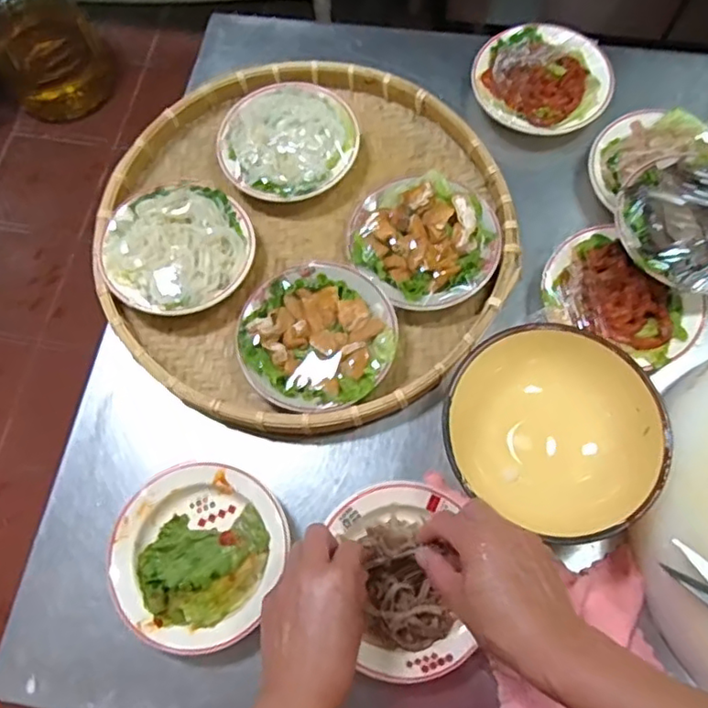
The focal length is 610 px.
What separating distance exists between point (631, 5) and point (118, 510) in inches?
62.22

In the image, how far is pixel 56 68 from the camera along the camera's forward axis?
1.414 metres

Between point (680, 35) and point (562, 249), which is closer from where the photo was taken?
point (562, 249)

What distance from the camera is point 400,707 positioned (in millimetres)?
487

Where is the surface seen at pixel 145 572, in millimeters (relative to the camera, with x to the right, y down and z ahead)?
(-175, 183, 510)

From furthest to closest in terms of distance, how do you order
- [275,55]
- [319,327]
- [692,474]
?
[275,55] → [319,327] → [692,474]

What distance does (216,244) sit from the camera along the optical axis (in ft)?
1.964

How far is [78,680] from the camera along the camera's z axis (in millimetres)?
497

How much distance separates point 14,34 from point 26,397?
809mm

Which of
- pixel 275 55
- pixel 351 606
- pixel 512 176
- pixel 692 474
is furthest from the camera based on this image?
pixel 275 55

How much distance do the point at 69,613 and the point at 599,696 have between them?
423 millimetres

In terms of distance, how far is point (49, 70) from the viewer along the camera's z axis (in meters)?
1.418

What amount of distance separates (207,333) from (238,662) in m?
0.297

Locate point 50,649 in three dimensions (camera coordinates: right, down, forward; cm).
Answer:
(-25.3, 24.7, 50.9)

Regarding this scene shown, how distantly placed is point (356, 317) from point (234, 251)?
0.139 metres

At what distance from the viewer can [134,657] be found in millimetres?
501

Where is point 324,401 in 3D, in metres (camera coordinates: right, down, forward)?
(-0.027, 0.043, 0.552)

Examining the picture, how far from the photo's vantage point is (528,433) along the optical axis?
52.3 centimetres

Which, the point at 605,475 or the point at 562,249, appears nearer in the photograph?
the point at 605,475

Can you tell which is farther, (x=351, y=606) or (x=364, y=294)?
(x=364, y=294)

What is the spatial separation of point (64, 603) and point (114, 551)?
2.74 inches

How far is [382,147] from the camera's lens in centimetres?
66.0

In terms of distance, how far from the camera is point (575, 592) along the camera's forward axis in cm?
49.7
